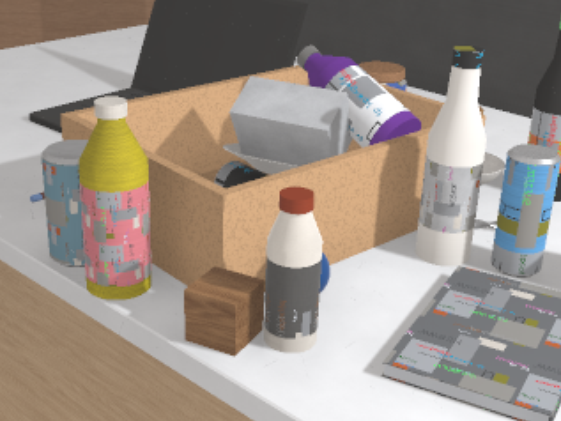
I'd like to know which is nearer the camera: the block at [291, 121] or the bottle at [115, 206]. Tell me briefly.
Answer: I'd say the bottle.
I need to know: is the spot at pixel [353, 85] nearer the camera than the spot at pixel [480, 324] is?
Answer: no
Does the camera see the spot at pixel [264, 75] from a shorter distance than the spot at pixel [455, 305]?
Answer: no
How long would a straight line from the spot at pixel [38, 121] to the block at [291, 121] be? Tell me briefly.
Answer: ~506 millimetres
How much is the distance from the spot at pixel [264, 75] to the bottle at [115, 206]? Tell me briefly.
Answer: Straight line: 427 millimetres.
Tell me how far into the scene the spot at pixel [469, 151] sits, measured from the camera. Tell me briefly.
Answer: Close to 903 millimetres.
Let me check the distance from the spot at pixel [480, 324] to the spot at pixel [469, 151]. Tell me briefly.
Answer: I'd say 187 millimetres.
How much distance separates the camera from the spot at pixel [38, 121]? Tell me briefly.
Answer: Around 1331 millimetres.
